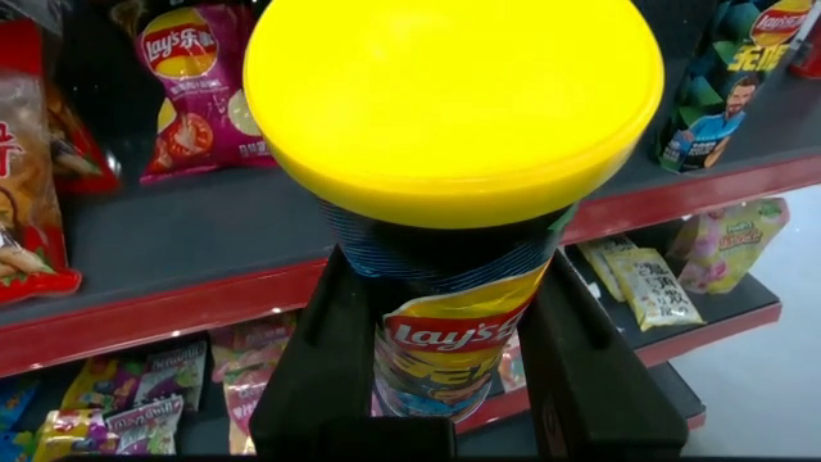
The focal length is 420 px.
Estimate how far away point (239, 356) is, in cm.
72.1
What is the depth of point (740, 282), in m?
0.893
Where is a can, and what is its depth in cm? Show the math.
Location: (753, 26)
Edge pixels: (692, 57), (754, 94)
Apparent span = √((754 − 692)² + (94 − 57)²) = 72 px
Physical span ≈ 6.8 cm
Distance from the camera = focal length × physical span / apparent span = 420 × 6.8 / 72 = 39.7 cm
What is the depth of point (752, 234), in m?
0.800
